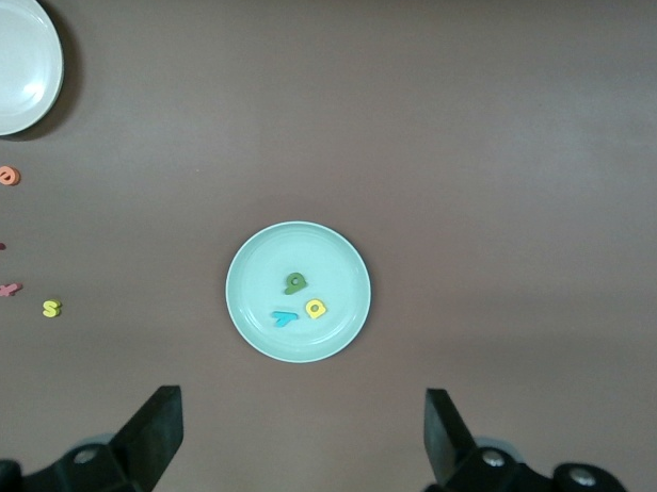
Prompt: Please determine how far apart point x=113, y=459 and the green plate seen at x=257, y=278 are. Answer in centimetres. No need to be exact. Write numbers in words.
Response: forty-eight centimetres

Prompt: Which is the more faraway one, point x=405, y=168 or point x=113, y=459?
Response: point x=405, y=168

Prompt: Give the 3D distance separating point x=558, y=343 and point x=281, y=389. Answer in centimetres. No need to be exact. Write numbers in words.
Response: forty-one centimetres

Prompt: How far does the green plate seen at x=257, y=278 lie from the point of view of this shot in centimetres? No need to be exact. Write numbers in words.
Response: fifty-eight centimetres

